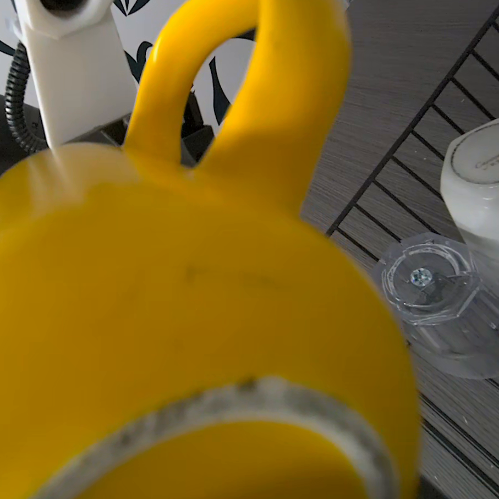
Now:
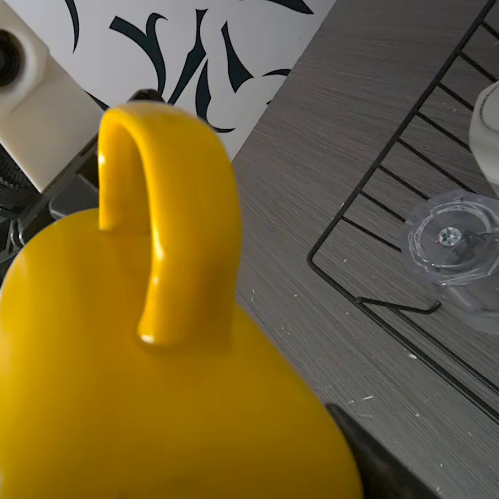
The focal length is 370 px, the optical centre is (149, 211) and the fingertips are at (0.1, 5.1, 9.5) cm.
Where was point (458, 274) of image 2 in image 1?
[428, 314]
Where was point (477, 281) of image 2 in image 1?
[446, 322]
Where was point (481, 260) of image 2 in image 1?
[449, 302]
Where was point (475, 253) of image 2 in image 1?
[443, 295]
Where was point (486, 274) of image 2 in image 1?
[455, 316]
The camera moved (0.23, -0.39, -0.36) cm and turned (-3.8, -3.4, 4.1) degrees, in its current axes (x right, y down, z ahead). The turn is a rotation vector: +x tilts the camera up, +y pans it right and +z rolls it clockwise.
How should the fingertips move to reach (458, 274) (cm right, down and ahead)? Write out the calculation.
In image 1: (428, 314)
Lens distortion: small
Corrected for the turn = (428, 314) rotated by (3.8, 3.4, -4.1) degrees = (466, 271)
Disparity in x = 466 - 458 = 8 px, too small to triangulate
Depth: about 24.1 cm
Right of the camera: about 20.2 cm
Down from the camera: about 3.8 cm
From the fingertips = (right, down, depth) - fingertips = (20.2, 3.8, 24.1) - (0.1, 5.1, 9.5) = (20.1, -1.3, 14.6) cm
Is that point where the fingertips would close? no
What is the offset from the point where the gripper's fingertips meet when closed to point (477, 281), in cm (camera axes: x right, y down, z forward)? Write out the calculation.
In image 1: (446, 322)
Lens distortion: small
Corrected for the turn = (446, 322) rotated by (3.8, 3.4, -4.1) degrees = (485, 278)
Disparity in x = 485 - 477 = 8 px, too small to triangulate
Depth: about 23.5 cm
Right of the camera: about 21.0 cm
Down from the camera: about 4.2 cm
From the fingertips = (right, down, depth) - fingertips = (21.0, 4.2, 23.5) - (0.1, 5.1, 9.5) = (20.9, -0.9, 14.0) cm
Is that point where the fingertips would close? no
